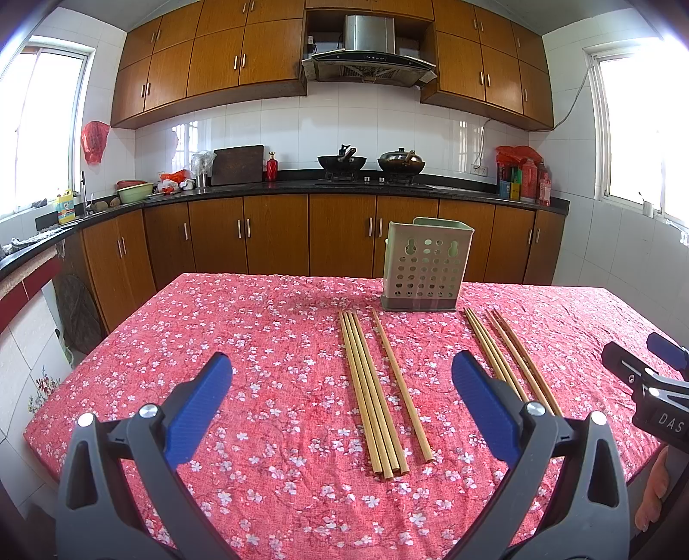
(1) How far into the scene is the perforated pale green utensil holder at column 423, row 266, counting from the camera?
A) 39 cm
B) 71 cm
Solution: A
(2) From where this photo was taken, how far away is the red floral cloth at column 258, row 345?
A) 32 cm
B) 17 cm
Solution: A
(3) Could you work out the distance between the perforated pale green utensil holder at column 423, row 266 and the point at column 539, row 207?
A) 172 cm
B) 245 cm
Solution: A
